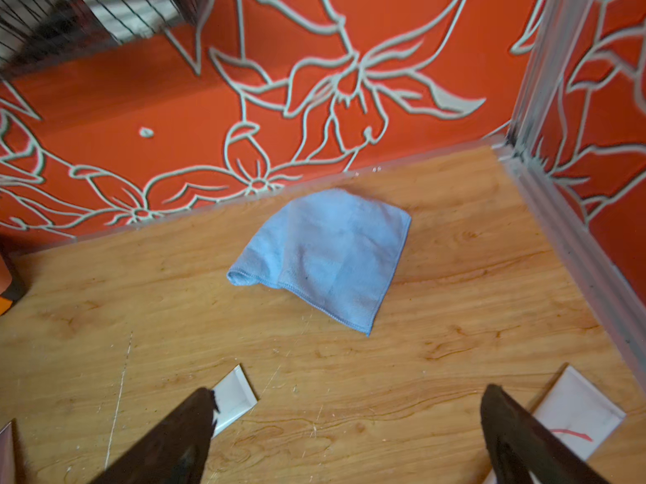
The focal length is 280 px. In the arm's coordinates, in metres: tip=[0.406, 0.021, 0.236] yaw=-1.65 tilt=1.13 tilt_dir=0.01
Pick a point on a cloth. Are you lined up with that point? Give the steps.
Cloth: pixel (329, 253)
Where the gripper would land, going straight down: (392, 449)
Gap right in the image ~ -0.063 m
Gap up in the image ~ 0.197 m
Image right, in the arm's axes = (cos(yaw), sin(yaw)) = (cos(-1.65), sin(-1.65)) = (-0.079, -0.997)
Image up, in the arm's axes = (-sin(yaw), cos(yaw)) = (0.997, -0.079)
Move = gap right * image right + gap up * image up = -0.063 * (-0.079, -0.997) + 0.197 * (0.997, -0.079) = (0.201, 0.047) m
Target = tip + move = (0.406, 0.021) + (0.201, 0.047) = (0.607, 0.068) m
Distance to move = sqrt(0.201**2 + 0.047**2) = 0.206 m
Lined up (within 0.02 m)? 0.206 >= 0.02, so no
